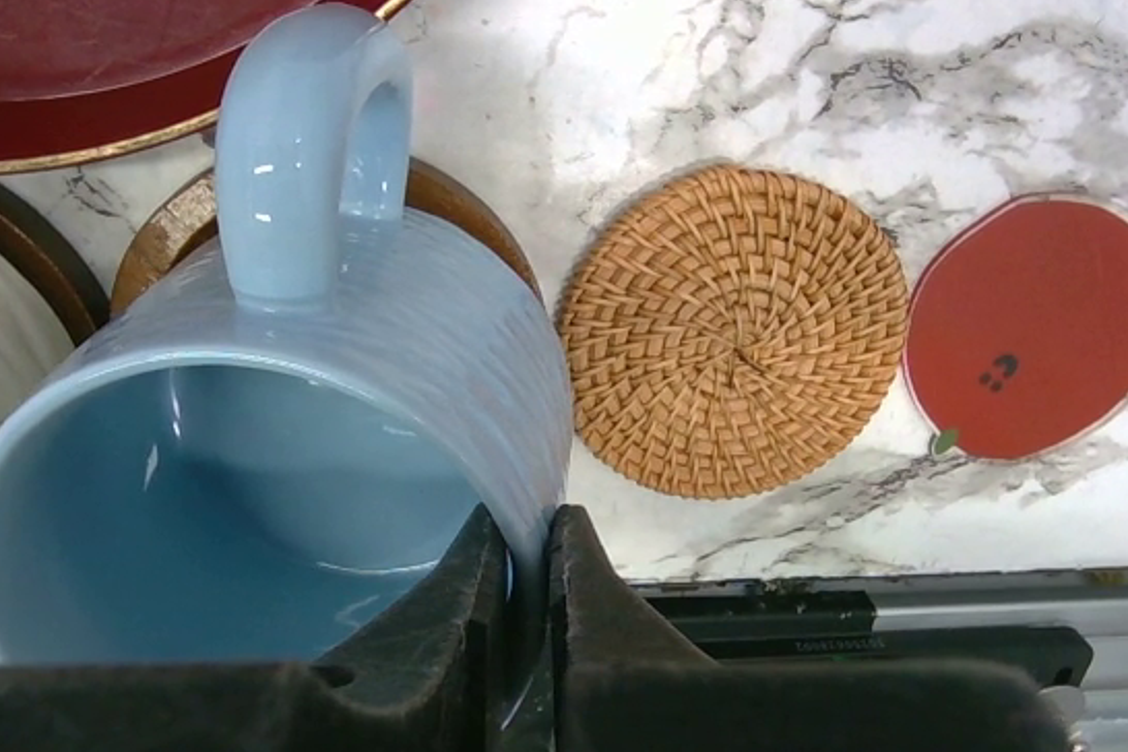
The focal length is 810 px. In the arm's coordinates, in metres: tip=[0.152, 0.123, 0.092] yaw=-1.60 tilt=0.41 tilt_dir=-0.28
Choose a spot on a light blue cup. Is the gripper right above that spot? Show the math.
Light blue cup: at (261, 455)
Where the gripper would land: (540, 524)
Gap right in the picture ≈ -0.058 m
Gap up in the picture ≈ 0.000 m
Picture right, in the arm's axes = (cos(yaw), sin(yaw)) = (cos(-1.60), sin(-1.60)) = (-0.029, -1.000)
Picture up, in the arm's axes = (-sin(yaw), cos(yaw)) = (1.000, -0.029)
Move = gap right × picture right + gap up × picture up = -0.058 × (-0.029, -1.000) + 0.000 × (1.000, -0.029) = (0.002, 0.058) m
New position = tip + move = (0.152, 0.123) + (0.002, 0.058) = (0.154, 0.181) m
Distance to move = √(0.002² + 0.058²) = 0.058 m
Lined up (within 0.02 m)? 0.058 ≥ 0.02, so no
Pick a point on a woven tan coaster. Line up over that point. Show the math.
Woven tan coaster: at (734, 315)
Where the gripper would land: (540, 524)
Gap right in the picture ≈ 0.058 m
Gap up in the picture ≈ 0.010 m
Picture right, in the arm's axes = (cos(yaw), sin(yaw)) = (cos(-1.60), sin(-1.60)) = (-0.029, -1.000)
Picture up, in the arm's axes = (-sin(yaw), cos(yaw)) = (1.000, -0.029)
Move = gap right × picture right + gap up × picture up = 0.058 × (-0.029, -1.000) + 0.010 × (1.000, -0.029) = (0.008, -0.058) m
New position = tip + move = (0.152, 0.123) + (0.008, -0.058) = (0.160, 0.065) m
Distance to move = √(0.008² + (-0.058)²) = 0.059 m
Lined up before moving (within 0.02 m)? 0.059 ≥ 0.02, so no
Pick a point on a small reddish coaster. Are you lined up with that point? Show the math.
Small reddish coaster: at (1042, 310)
Where the gripper would land: (540, 524)
Gap right in the picture ≈ 0.152 m
Gap up in the picture ≈ 0.003 m
Picture right, in the arm's axes = (cos(yaw), sin(yaw)) = (cos(-1.60), sin(-1.60)) = (-0.029, -1.000)
Picture up, in the arm's axes = (-sin(yaw), cos(yaw)) = (1.000, -0.029)
Move = gap right × picture right + gap up × picture up = 0.152 × (-0.029, -1.000) + 0.003 × (1.000, -0.029) = (-0.001, -0.152) m
New position = tip + move = (0.152, 0.123) + (-0.001, -0.152) = (0.151, -0.029) m
Distance to move = √((-0.001)² + (-0.152)²) = 0.152 m
Lined up (within 0.02 m)? 0.152 ≥ 0.02, so no
